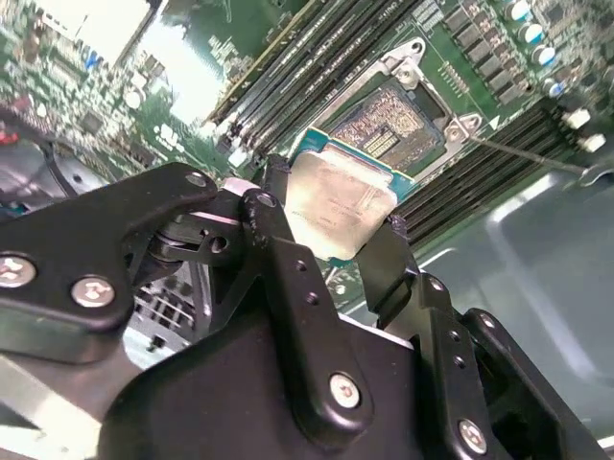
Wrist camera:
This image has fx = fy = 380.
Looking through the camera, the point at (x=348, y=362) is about 0.07 m away.
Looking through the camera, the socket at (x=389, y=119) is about 0.22 m away.
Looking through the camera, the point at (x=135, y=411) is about 0.05 m away.
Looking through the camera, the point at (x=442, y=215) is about 0.26 m away.
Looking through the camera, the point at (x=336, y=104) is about 0.22 m away.
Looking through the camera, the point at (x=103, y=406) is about 0.05 m away.
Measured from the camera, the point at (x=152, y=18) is 0.19 m away.
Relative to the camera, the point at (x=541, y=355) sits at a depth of 0.18 m.
